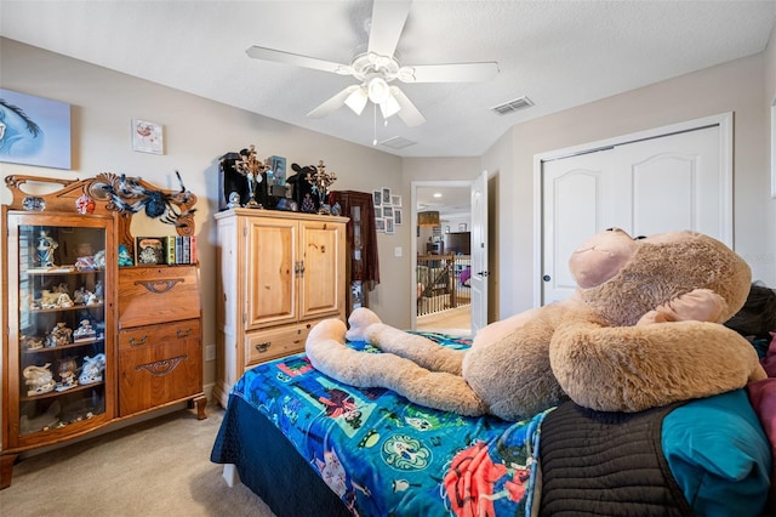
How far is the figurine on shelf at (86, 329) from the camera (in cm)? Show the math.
Endpoints: (72, 334), (96, 334)
True span ≈ 14.3 cm
Apparent span = 96 − 72 = 24 px
Focal length ≈ 310 px
Depth = focal length × true span ÷ apparent span = 310 × 14.3 ÷ 24 = 184.7 cm
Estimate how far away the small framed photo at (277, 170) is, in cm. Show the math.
Endpoints: (277, 155), (277, 185)
True span ≈ 26.8 cm
Apparent span = 185 − 155 = 30 px
Depth = focal length × true span ÷ apparent span = 310 × 26.8 ÷ 30 = 276.9 cm
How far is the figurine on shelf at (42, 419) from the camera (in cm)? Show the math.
Endpoints: (20, 428), (60, 411)
True span ≈ 24.5 cm
Apparent span = √((60 − 20)² + (428 − 411)²) = 43 px
Depth = focal length × true span ÷ apparent span = 310 × 24.5 ÷ 43 = 176.6 cm
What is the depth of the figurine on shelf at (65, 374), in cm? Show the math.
Endpoints: (67, 357), (66, 389)
True span ≈ 18.8 cm
Apparent span = √((67 − 66)² + (389 − 357)²) = 32 px
Depth = focal length × true span ÷ apparent span = 310 × 18.8 ÷ 32 = 182.1 cm
